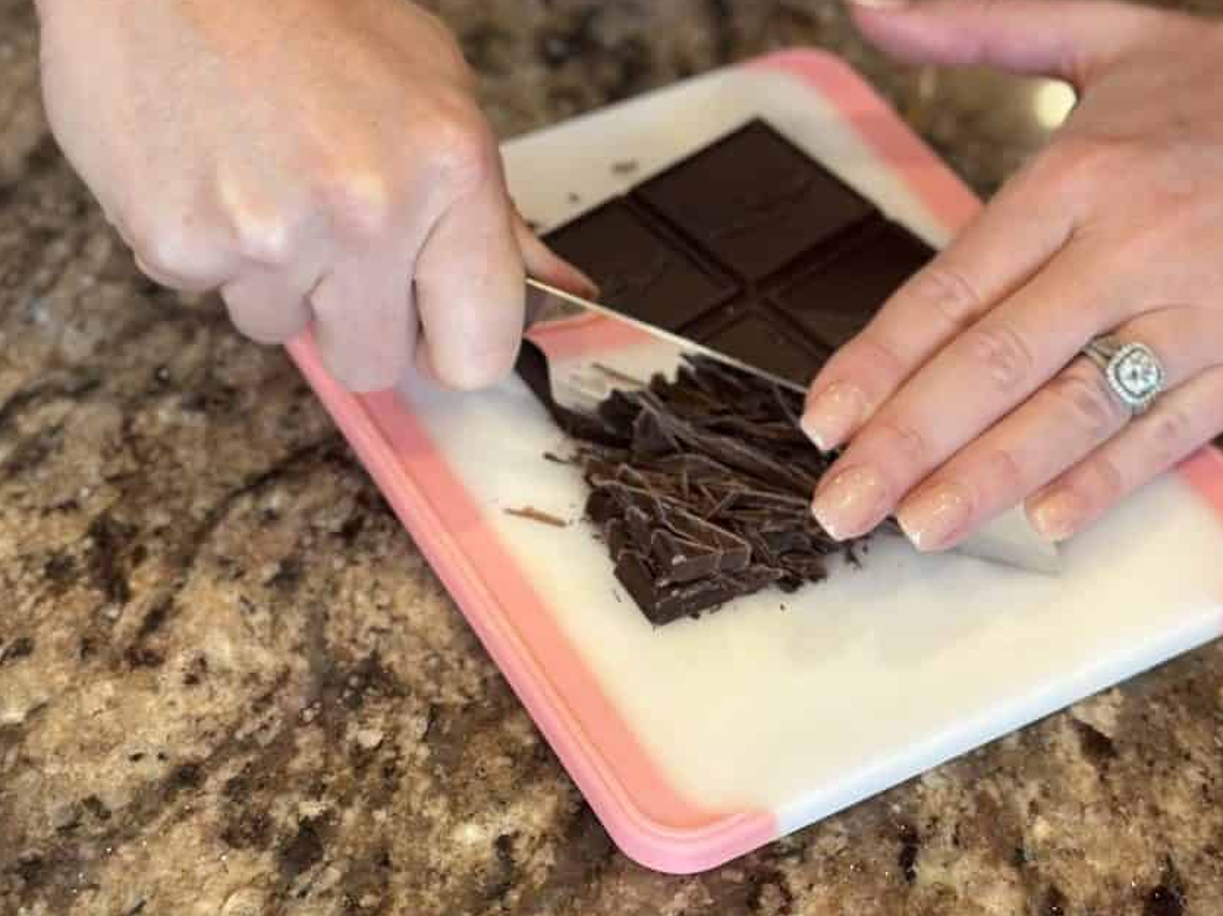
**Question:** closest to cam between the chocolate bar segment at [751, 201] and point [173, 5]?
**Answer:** point [173, 5]

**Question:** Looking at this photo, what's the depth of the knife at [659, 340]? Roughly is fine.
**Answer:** 26 inches

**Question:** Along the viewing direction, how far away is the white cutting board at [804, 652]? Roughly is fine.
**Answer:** 24 inches

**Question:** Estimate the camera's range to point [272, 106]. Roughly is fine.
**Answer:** 23 inches

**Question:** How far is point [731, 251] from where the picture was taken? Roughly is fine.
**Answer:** 27 inches

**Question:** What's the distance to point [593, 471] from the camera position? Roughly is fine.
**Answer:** 26 inches

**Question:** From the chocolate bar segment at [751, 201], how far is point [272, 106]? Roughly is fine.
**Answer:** 6 inches

